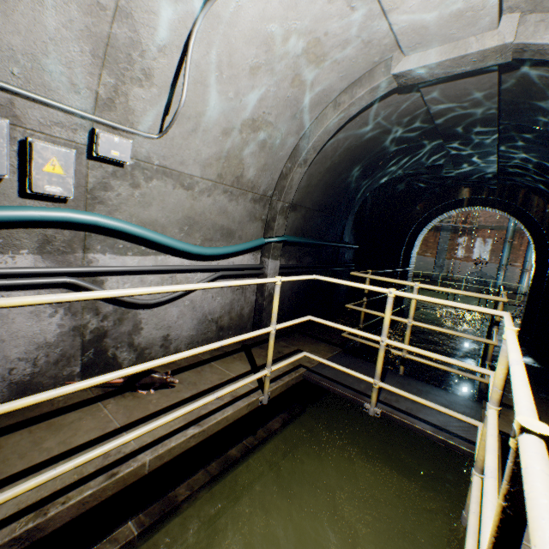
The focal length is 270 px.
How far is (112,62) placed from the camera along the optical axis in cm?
220

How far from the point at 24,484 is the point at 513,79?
573cm

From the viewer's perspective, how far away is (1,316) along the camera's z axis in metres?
2.24

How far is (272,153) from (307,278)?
1948 mm

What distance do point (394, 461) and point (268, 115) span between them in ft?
15.1

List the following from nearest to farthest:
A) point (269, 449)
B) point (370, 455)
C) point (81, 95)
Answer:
point (81, 95), point (269, 449), point (370, 455)

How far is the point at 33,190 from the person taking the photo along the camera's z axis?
6.97 feet

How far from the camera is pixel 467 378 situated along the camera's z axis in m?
6.07

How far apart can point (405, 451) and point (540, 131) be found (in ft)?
17.0

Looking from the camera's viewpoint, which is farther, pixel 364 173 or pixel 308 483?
pixel 364 173

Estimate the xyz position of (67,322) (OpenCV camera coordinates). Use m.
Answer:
(-1.97, 0.46, 2.61)

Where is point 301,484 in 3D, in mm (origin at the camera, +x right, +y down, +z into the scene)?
(295, 2289, 2996)

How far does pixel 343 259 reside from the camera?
6.88m

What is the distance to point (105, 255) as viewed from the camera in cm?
275

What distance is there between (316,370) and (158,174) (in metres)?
3.00

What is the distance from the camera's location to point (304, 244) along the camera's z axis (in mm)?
5469

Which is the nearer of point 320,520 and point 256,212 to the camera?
point 320,520

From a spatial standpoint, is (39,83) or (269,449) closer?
(39,83)

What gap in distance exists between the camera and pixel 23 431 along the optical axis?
206cm

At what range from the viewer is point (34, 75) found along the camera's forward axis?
198cm

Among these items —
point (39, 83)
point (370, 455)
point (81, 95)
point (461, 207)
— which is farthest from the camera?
point (461, 207)

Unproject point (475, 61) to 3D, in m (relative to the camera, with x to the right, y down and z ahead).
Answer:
(2.04, -2.17, 2.79)

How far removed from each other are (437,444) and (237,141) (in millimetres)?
4893
